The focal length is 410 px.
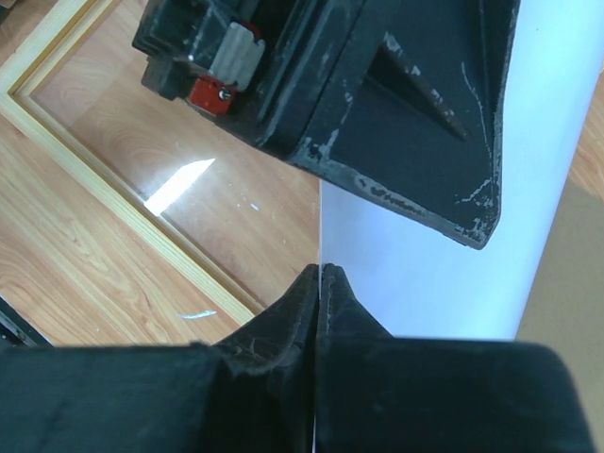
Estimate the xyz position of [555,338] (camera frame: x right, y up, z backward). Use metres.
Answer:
(0.230, -0.102, -0.348)

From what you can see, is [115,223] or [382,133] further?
[115,223]

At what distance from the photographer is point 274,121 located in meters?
0.08

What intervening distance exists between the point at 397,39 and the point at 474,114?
0.100 ft

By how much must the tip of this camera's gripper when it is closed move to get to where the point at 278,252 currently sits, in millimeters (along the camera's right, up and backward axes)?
(-25, -5, -199)

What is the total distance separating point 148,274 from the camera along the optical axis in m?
0.35

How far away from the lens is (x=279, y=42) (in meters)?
0.07

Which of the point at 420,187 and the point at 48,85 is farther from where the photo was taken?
the point at 48,85

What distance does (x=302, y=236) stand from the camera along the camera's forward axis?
1.135ft

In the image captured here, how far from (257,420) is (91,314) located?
0.35m

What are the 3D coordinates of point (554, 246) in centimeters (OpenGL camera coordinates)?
(22.2, -1.8, -33.8)

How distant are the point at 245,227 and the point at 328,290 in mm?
243

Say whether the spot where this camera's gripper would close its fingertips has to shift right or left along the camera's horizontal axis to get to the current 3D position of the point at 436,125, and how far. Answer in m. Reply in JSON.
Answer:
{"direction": "right", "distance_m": 0.028}

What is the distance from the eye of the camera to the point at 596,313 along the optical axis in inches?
13.54

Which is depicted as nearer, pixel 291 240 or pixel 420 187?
pixel 420 187

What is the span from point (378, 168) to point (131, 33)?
312mm

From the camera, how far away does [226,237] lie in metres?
0.35

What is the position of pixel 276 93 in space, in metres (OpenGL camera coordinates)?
(-0.005, 0.026, -0.079)

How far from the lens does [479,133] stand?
106 mm

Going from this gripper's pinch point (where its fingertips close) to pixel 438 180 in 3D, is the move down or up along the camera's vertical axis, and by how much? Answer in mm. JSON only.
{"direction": "up", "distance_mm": 29}

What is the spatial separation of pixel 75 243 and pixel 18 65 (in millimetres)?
146

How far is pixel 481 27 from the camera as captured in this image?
0.09 meters

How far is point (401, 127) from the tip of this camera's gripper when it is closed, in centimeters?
6.9

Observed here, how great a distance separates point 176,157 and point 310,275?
24.9 centimetres

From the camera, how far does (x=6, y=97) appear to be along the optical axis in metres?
0.34
